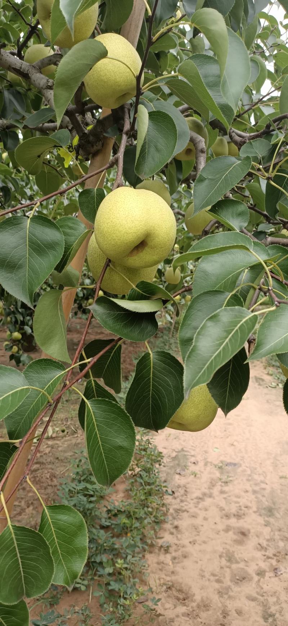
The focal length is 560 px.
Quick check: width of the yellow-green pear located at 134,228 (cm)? About 8.3 centimeters across.
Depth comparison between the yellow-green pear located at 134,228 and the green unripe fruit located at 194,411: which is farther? The more distant is the green unripe fruit.
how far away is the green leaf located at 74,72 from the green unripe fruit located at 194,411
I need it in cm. That's roughly 38.1 centimeters.
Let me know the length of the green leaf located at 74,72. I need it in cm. close to 8.4 centimeters
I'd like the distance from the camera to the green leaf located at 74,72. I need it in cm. Its depth is about 52.0 centimeters.
